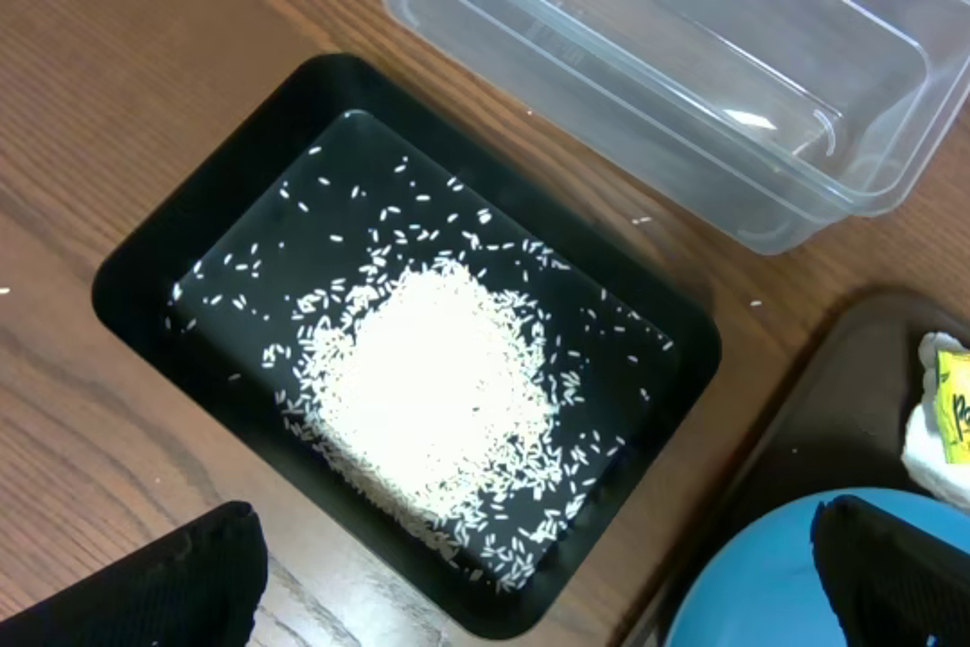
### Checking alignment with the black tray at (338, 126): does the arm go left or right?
left

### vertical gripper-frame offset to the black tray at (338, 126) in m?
up 0.026

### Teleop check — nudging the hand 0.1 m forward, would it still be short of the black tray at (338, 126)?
yep

